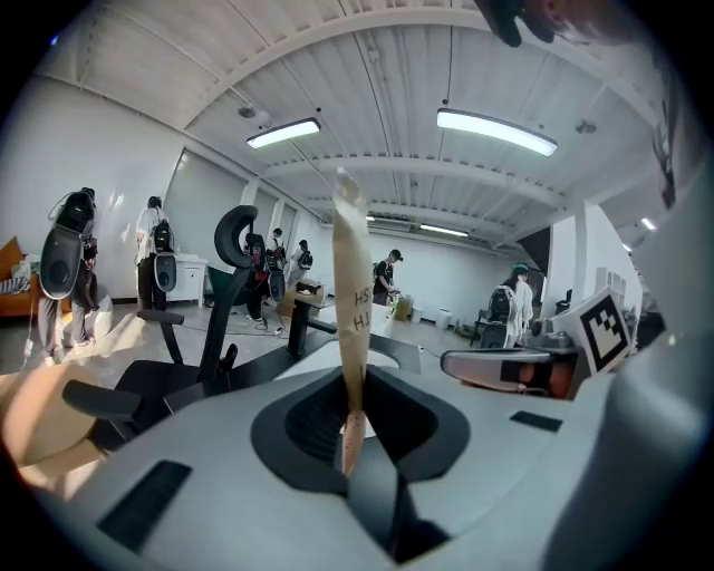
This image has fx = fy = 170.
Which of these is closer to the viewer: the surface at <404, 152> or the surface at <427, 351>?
the surface at <404, 152>
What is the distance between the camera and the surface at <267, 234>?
3.74m
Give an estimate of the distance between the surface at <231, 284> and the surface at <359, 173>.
3.20m
